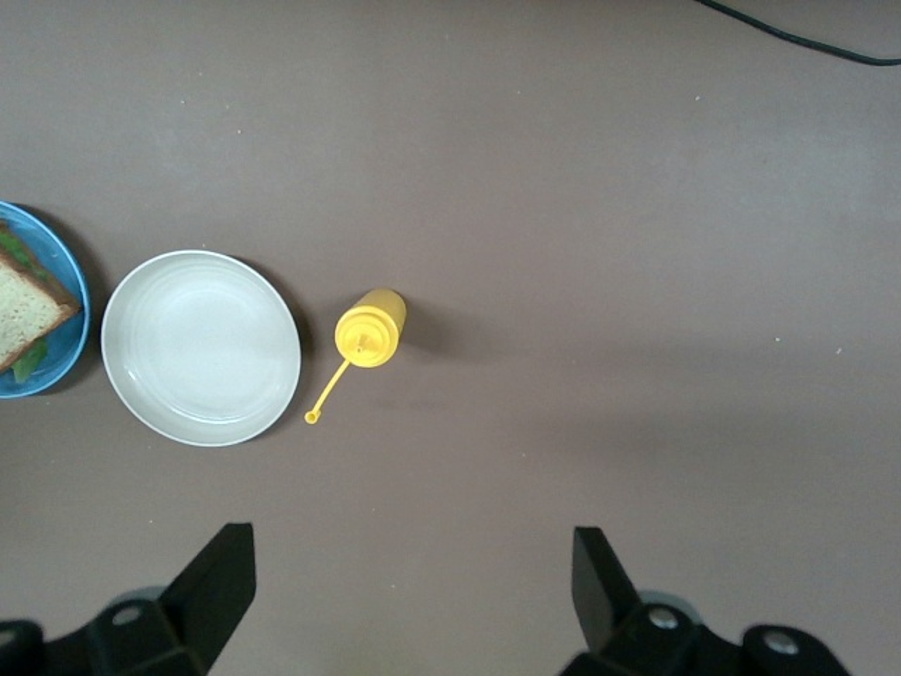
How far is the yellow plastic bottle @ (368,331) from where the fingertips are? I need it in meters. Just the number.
0.250
